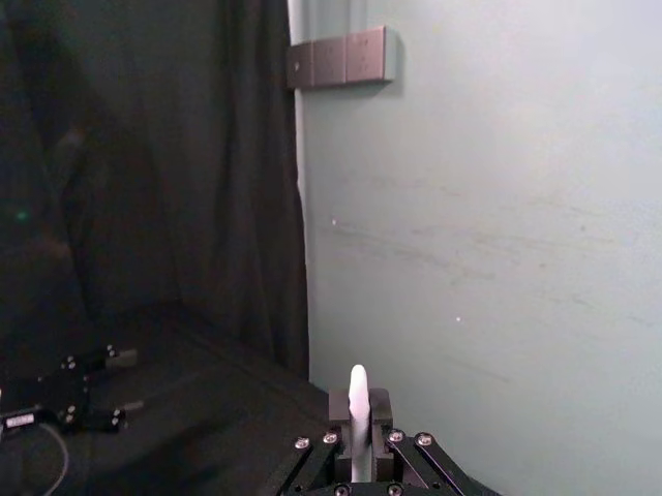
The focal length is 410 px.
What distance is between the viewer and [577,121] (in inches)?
23.04

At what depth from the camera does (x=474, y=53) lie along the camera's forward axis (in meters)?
0.661

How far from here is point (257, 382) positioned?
2.127ft

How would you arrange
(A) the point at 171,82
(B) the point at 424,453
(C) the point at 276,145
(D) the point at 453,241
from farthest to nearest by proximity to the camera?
(C) the point at 276,145 → (A) the point at 171,82 → (D) the point at 453,241 → (B) the point at 424,453

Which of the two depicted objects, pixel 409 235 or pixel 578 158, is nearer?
pixel 578 158

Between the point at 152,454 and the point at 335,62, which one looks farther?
the point at 335,62

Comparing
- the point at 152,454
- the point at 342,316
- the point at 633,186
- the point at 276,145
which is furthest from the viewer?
the point at 342,316

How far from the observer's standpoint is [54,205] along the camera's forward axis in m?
0.775

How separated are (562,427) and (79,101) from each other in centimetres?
104.3

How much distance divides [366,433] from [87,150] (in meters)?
0.837

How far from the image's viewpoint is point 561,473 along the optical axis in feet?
2.351

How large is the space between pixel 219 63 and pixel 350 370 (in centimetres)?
77.4

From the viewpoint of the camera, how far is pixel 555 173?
62.0 cm

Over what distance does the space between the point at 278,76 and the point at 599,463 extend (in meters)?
0.959

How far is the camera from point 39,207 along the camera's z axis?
29.98 inches

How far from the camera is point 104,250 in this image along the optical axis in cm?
85.8

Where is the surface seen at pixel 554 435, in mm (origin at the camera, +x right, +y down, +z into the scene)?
(394, 328, 708)

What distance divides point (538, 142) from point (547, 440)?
20.53 inches

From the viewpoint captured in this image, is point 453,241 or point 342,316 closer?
point 453,241

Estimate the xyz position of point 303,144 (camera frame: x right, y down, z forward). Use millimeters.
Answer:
(-63, -250, 972)

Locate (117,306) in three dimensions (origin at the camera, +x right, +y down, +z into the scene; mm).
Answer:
(-477, 129, 907)

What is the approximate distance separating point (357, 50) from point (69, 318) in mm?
801

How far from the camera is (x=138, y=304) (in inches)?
36.72
